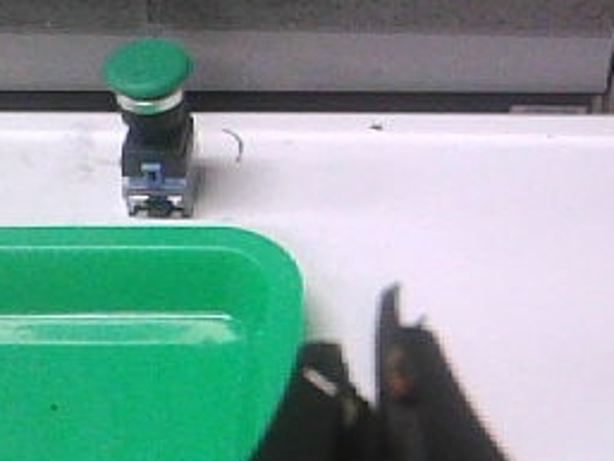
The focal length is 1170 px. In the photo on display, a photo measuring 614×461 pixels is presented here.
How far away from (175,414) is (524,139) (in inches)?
8.76

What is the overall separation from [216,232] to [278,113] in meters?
0.126

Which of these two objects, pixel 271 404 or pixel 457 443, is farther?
pixel 271 404

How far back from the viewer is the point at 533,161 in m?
0.559

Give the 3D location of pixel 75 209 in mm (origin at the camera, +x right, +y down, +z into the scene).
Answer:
(-106, -10, 546)

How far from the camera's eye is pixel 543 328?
0.484 metres

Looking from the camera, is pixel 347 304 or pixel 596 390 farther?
pixel 347 304

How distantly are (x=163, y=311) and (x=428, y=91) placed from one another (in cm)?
18.6

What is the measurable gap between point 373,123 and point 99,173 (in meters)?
0.136

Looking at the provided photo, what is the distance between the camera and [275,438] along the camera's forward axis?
0.095 meters

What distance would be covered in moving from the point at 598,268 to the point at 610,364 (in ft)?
0.172

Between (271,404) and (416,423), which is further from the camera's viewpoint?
(271,404)

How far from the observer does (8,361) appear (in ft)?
1.574

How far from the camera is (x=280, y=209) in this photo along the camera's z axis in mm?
542

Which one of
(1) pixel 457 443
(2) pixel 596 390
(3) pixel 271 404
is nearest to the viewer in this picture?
(1) pixel 457 443

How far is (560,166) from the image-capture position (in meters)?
0.557

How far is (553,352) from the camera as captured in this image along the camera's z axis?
475 mm

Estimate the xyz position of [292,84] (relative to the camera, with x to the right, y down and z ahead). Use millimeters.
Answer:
(-7, -73, 590)

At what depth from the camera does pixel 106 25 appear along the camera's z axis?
0.555 metres

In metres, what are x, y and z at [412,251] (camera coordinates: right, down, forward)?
(0.046, 0.009, 0.519)

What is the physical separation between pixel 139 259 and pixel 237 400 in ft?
0.228

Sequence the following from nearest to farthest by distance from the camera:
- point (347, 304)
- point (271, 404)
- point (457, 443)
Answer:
point (457, 443)
point (271, 404)
point (347, 304)

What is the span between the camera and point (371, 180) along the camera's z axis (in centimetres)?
55.3
